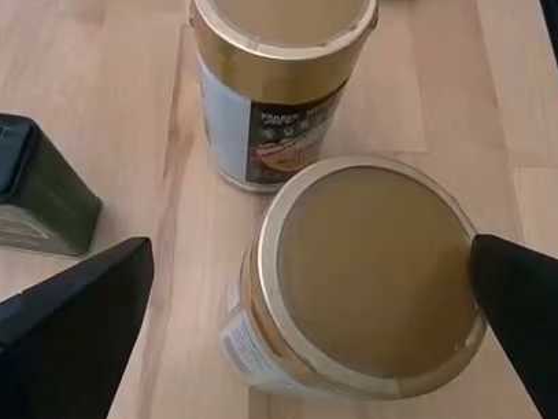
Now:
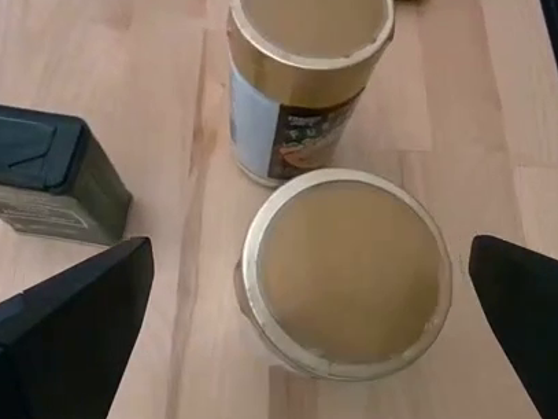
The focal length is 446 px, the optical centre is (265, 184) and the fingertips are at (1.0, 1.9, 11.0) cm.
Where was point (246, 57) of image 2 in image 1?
[211, 47]
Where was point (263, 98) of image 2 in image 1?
[234, 94]
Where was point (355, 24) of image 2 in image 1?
[333, 9]
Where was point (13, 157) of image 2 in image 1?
out of view
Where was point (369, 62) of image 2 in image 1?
[349, 52]
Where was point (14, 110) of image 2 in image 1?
out of view
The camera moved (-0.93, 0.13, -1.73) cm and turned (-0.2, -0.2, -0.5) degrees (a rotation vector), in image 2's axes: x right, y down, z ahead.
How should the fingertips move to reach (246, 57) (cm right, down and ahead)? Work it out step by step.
Same point in image 1: (211, 47)
Lens distortion: small
Corrected for the turn = (211, 47) rotated by (0.2, 0.2, 0.5) degrees = (214, 45)
Shift in x = 214 - 246 = -32 px
Pixels from centre = 214 - 265 = -51 px
Depth = (focal length * move right - pixels from centre * move ahead) / shift = (446 * (-0.93) - (-51) * (-1.73)) / (-32) = (-414.78 - 88.23) / (-32) = -503.01 / (-32) = 15.7 cm
Right of the camera = (x - centre x) * depth / focal length = (246 - 265) * 15.7 / 446 = -0.7 cm
Down from the camera = (y - centre y) * depth / focal length = (57 - 184) * 15.7 / 446 = -4.5 cm
Offset = (right, down, depth) - fingertips = (-0.7, -4.5, 15.7) - (1.0, 1.9, 11.0) = (-1.7, -6.4, 4.7) cm
If I closed now, would that point be between the fingertips? no
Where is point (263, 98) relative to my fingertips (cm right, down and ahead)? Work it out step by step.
Same point in image 1: (234, 94)
Lens distortion: small
Corrected for the turn = (234, 94) rotated by (0.2, 0.2, 0.5) degrees = (236, 92)
Shift in x = 236 - 263 = -27 px
Pixels from centre = 236 - 265 = -29 px
Depth = (focal length * move right - pixels from centre * move ahead) / shift = (446 * (-0.93) - (-29) * (-1.73)) / (-27) = (-414.78 - 50.17) / (-27) = -464.95 / (-27) = 17.2 cm
Right of the camera = (x - centre x) * depth / focal length = (263 - 265) * 17.2 / 446 = -0.1 cm
Down from the camera = (y - centre y) * depth / focal length = (98 - 184) * 17.2 / 446 = -3.3 cm
Offset = (right, down, depth) - fingertips = (-0.1, -3.3, 17.2) - (1.0, 1.9, 11.0) = (-1.1, -5.2, 6.2) cm
If I closed now, would that point be between the fingertips? no
